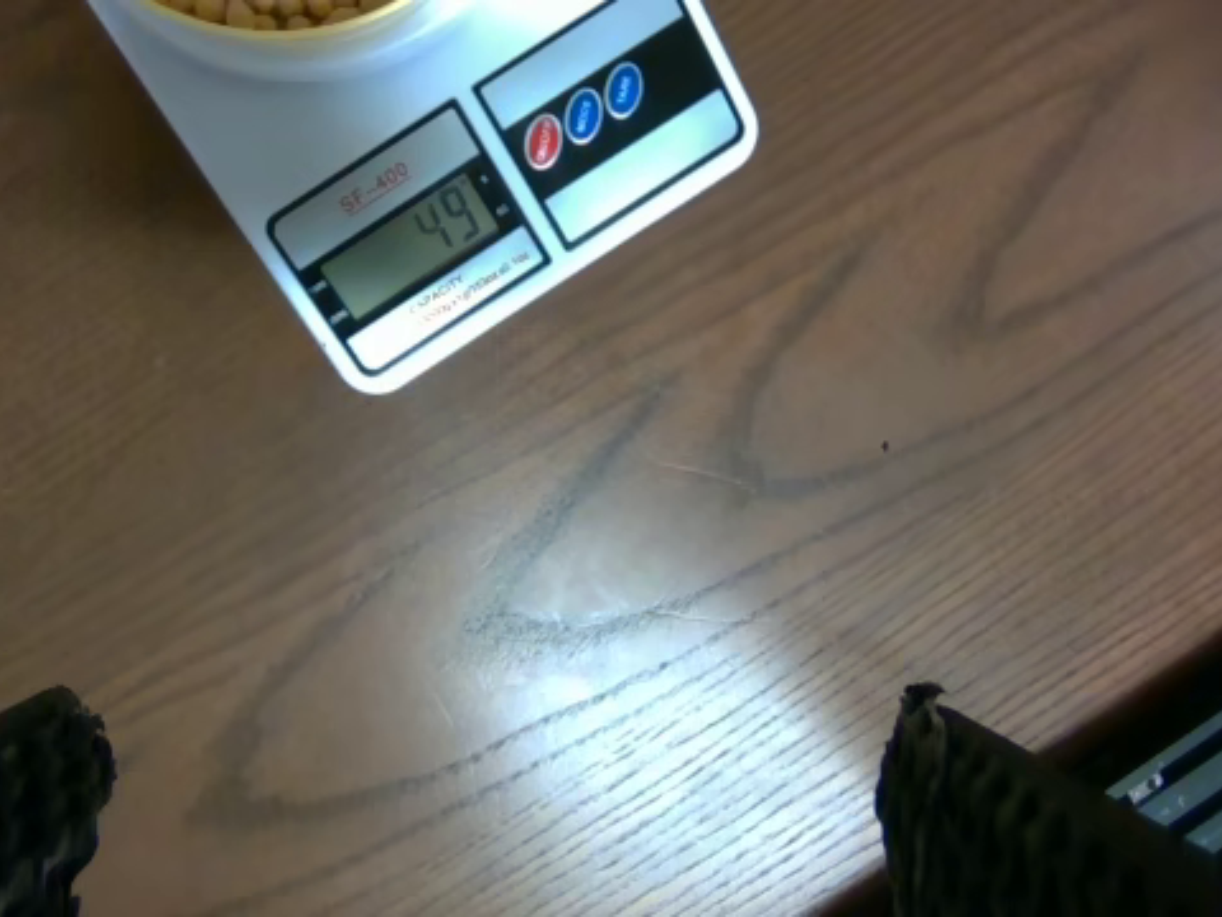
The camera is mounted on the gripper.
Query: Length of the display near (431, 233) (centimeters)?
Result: 5.1 cm
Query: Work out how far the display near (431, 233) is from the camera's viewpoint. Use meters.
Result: 0.249 m
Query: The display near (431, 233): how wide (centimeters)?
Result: 1.9 cm
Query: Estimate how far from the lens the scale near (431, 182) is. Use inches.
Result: 9.6 in
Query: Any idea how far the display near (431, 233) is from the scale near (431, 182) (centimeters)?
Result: 1.5 cm
